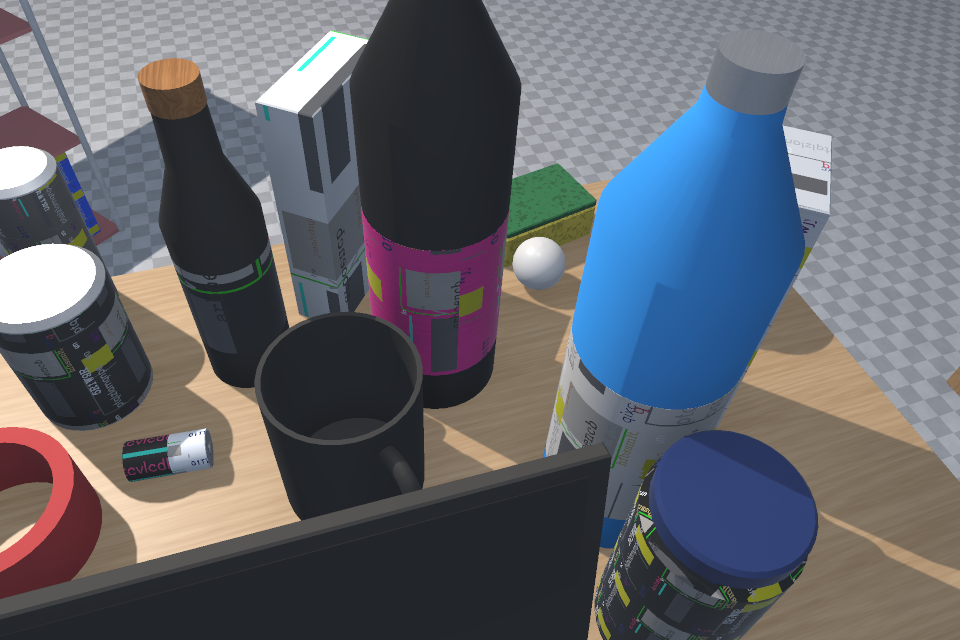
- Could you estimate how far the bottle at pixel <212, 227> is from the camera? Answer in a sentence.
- It's 41.9 cm away.
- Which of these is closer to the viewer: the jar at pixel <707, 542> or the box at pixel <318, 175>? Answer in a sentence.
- That's the jar.
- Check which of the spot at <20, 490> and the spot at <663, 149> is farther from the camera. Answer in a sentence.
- The spot at <20, 490> sits farther back.
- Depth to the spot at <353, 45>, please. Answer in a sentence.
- That's 47.8 cm.
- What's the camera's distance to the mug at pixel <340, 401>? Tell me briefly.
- Approximately 49.2 cm.
